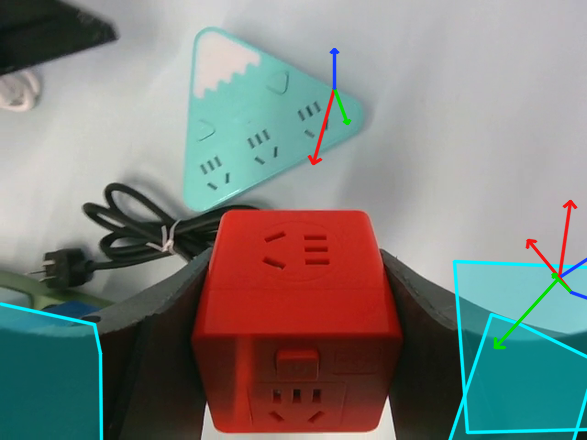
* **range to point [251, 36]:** 12 inches.
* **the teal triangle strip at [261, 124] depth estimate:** 11 inches.
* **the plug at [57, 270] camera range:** 12 inches.
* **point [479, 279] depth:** 10 inches.
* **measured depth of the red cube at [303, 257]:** 5 inches.
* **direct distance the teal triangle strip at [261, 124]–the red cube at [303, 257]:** 8 inches.
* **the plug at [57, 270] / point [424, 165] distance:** 13 inches.
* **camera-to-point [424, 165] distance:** 11 inches.
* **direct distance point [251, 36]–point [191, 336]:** 11 inches.
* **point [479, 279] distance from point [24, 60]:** 14 inches.
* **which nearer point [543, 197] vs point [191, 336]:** Point [191, 336].
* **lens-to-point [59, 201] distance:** 13 inches.
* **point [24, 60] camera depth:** 9 inches.
